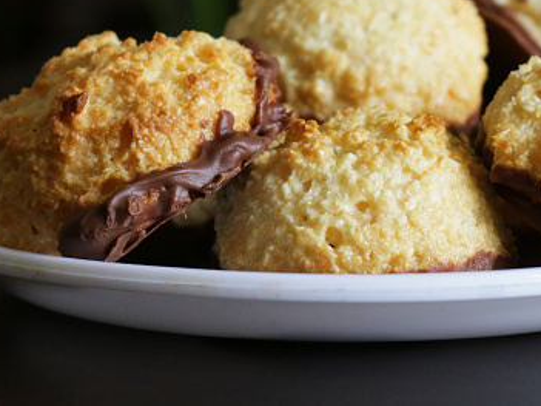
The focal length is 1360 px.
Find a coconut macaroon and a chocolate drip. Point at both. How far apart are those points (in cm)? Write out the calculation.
Coconut macaroon: pixel (119, 141), depth ≈ 22.2 cm
Chocolate drip: pixel (176, 179), depth ≈ 21.5 cm
Offset in the image plane ≈ 1.2 cm
Depth offset = 22.2 − 21.5 = 0.7 cm
Straight-line distance = √(offset in the image plane² + depth offset²) = √(1.2² + 0.7²) = 1.4 cm
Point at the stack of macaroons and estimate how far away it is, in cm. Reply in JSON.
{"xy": [362, 128], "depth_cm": 23.1}
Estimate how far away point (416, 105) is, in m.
0.253
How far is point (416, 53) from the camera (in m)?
0.253
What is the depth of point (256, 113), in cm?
23.1
